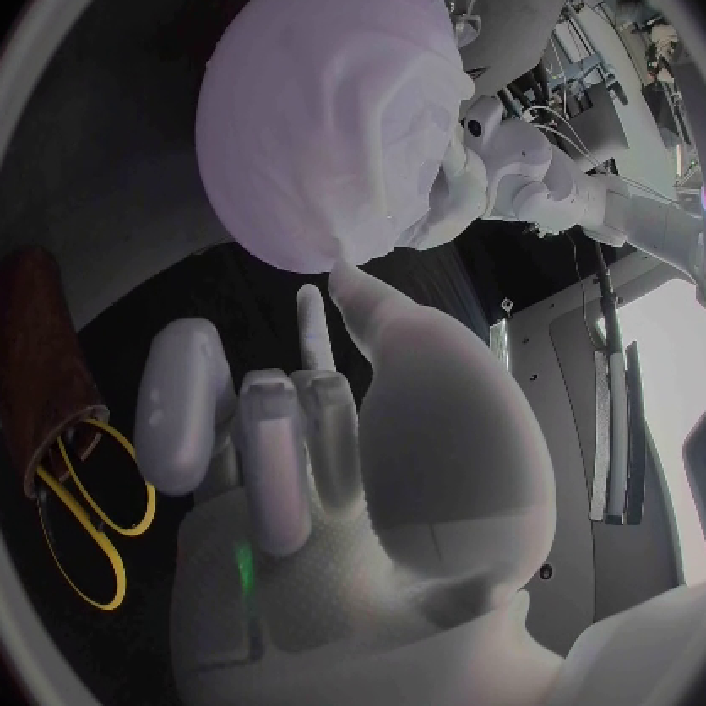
Which one is less deep in the scene, pixel <532, 379> or pixel <526, 255>? Pixel <532, 379>.
Find the depth of pixel <502, 195>. 0.22 metres.
From the camera, how far is pixel <504, 304>? 2.61 metres.
Let me know the depth of pixel <485, 271>. 2.49 metres.
Report the depth value at pixel <502, 326>. 2.69 metres.
